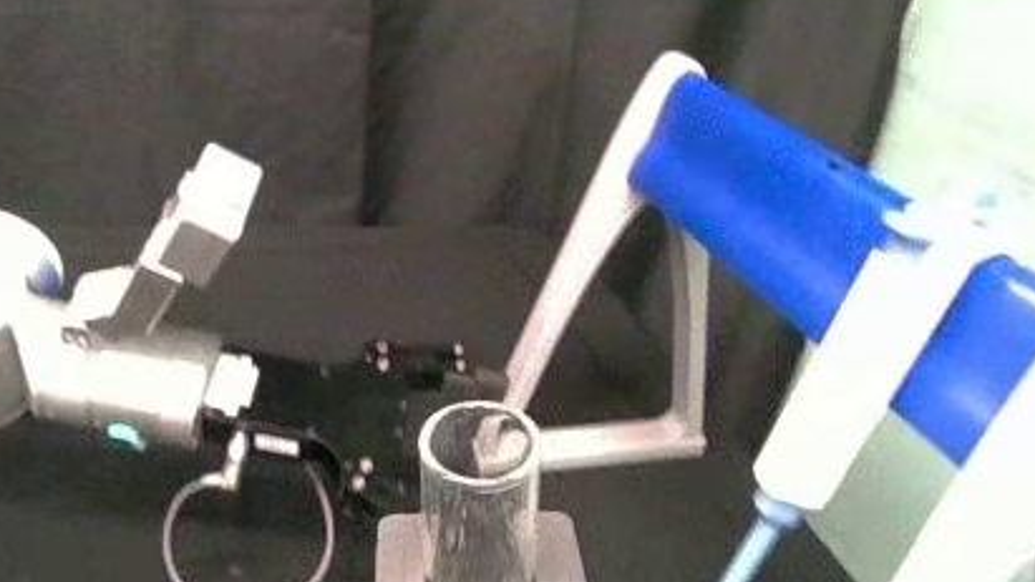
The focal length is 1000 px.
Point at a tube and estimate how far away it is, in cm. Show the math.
Pixel: (479, 447)
Edges: (427, 576), (535, 575)
Size in pixels = √((535 - 427)² + (576 - 575)²) = 108 px
Real size ≈ 1.7 cm
Depth = focal length · real size / size in pixels = 1000 · 1.7 / 108 = 15.7 cm
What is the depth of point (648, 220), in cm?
103.6
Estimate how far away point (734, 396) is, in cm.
110.5
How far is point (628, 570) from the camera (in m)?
0.59
